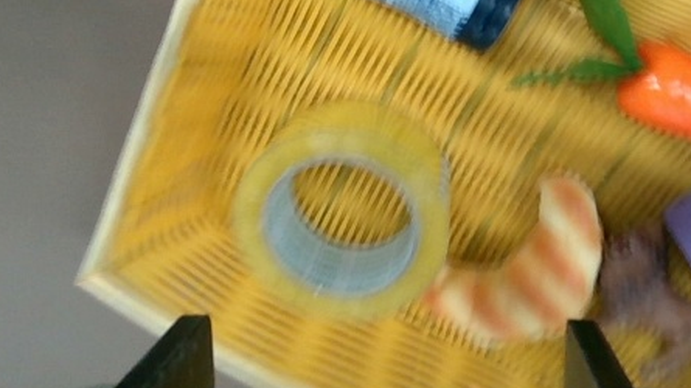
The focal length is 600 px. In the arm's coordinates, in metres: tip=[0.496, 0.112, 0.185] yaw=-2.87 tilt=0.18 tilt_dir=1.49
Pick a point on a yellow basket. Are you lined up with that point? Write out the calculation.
Yellow basket: pixel (269, 41)
Spot straight below the gripper: (432, 125)
Error right in the picture: about -0.089 m
Error up in the picture: about 0.049 m
Picture right, in the arm's axes = (cos(yaw), sin(yaw)) = (cos(-2.87), sin(-2.87)) = (-0.963, -0.268)
Picture up, in the arm's axes = (-sin(yaw), cos(yaw)) = (0.268, -0.963)
Move = error right * picture right + error up * picture up = -0.089 * (-0.963, -0.268) + 0.049 * (0.268, -0.963) = (0.099, -0.023) m
New position = tip + move = (0.496, 0.112) + (0.099, -0.023) = (0.595, 0.089) m
Length of the move = sqrt(0.099^2 + (-0.023)^2) = 0.102 m
Lined up (within 0.02 m)? 0.102 >= 0.02, so no
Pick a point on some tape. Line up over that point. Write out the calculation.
Tape: pixel (317, 273)
Spot straight below the gripper: (432, 125)
Error right in the picture: about -0.063 m
Error up in the picture: about -0.076 m
Picture right, in the arm's axes = (cos(yaw), sin(yaw)) = (cos(-2.87), sin(-2.87)) = (-0.963, -0.268)
Picture up, in the arm's axes = (-sin(yaw), cos(yaw)) = (0.268, -0.963)
Move = error right * picture right + error up * picture up = -0.063 * (-0.963, -0.268) + (-0.076) * (0.268, -0.963) = (0.040, 0.090) m
New position = tip + move = (0.496, 0.112) + (0.040, 0.090) = (0.536, 0.202) m
Length of the move = sqrt(0.040^2 + 0.090^2) = 0.098 m
Lined up before the move (within 0.02 m)? 0.098 >= 0.02, so no
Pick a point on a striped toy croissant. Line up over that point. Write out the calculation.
Striped toy croissant: pixel (525, 298)
Spot straight below the gripper: (432, 125)
Error right in the picture: about 0.053 m
Error up in the picture: about -0.093 m
Picture right, in the arm's axes = (cos(yaw), sin(yaw)) = (cos(-2.87), sin(-2.87)) = (-0.963, -0.268)
Picture up, in the arm's axes = (-sin(yaw), cos(yaw)) = (0.268, -0.963)
Move = error right * picture right + error up * picture up = 0.053 * (-0.963, -0.268) + (-0.093) * (0.268, -0.963) = (-0.076, 0.075) m
New position = tip + move = (0.496, 0.112) + (-0.076, 0.075) = (0.420, 0.187) m
Length of the move = sqrt((-0.076)^2 + 0.075^2) = 0.107 m
Lined up before the move (within 0.02 m)? 0.107 >= 0.02, so no
